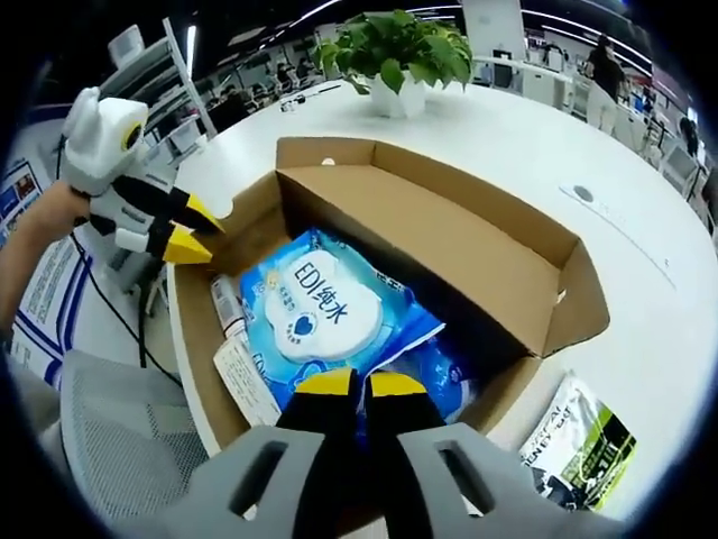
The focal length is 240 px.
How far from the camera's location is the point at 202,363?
5.16 inches

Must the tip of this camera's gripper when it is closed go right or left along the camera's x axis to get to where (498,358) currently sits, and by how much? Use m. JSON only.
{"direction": "right", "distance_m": 0.062}

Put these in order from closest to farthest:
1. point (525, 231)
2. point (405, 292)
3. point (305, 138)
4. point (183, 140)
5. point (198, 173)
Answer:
point (405, 292)
point (525, 231)
point (305, 138)
point (198, 173)
point (183, 140)

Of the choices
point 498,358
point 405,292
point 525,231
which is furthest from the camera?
point 525,231

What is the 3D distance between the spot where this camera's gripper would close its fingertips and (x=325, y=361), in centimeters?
3.2

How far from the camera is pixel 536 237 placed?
0.607 feet

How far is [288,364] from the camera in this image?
136mm

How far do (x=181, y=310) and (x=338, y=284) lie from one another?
5.32 inches

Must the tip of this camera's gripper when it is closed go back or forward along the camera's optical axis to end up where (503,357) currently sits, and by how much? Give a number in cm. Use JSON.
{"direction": "back", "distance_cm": 2.8}

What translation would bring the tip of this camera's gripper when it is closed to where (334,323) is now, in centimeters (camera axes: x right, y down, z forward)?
(-2.7, -1.9, 1.4)

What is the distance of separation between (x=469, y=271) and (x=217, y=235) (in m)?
0.252

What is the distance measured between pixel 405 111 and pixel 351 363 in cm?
57.0

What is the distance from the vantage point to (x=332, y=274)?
170 mm

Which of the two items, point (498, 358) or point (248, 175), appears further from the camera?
point (248, 175)

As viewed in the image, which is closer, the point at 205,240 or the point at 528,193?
the point at 205,240

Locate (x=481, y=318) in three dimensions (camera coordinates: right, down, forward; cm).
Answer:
(6.1, 2.6, 10.5)

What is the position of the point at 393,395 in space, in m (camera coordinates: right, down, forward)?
(0.013, 0.052, 0.083)

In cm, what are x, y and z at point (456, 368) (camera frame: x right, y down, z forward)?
(5.7, 6.2, 12.4)

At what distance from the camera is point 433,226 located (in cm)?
17.5

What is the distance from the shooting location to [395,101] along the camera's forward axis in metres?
0.460

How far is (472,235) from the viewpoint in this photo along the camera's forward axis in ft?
0.594

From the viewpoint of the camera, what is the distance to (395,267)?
14.8cm

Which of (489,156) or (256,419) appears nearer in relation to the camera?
(256,419)

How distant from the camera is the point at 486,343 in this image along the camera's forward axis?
4.24 inches

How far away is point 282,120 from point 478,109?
69.9 cm

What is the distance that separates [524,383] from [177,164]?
7.344ft

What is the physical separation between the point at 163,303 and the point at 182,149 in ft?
4.328
